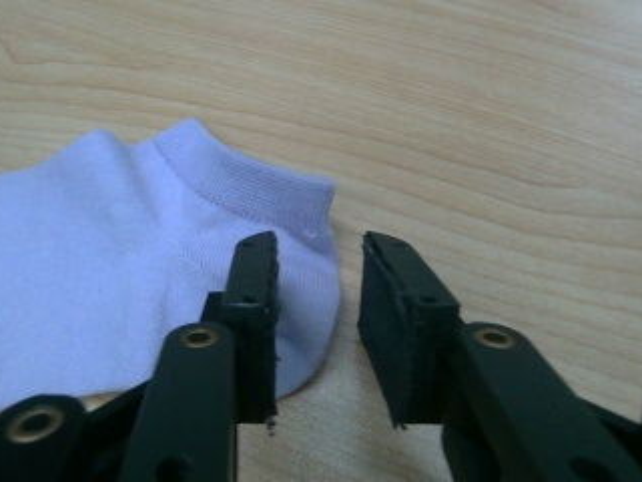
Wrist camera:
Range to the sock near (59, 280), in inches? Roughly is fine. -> Looking through the camera, the sock near (59, 280) is about 4 in away.
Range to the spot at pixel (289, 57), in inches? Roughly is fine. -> Looking through the camera, the spot at pixel (289, 57) is about 7 in away.
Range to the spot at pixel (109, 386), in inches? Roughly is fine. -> Looking through the camera, the spot at pixel (109, 386) is about 3 in away.
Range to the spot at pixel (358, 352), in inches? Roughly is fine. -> Looking through the camera, the spot at pixel (358, 352) is about 4 in away.
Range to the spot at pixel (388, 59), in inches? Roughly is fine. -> Looking through the camera, the spot at pixel (388, 59) is about 7 in away.
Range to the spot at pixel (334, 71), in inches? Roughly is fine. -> Looking through the camera, the spot at pixel (334, 71) is about 7 in away.
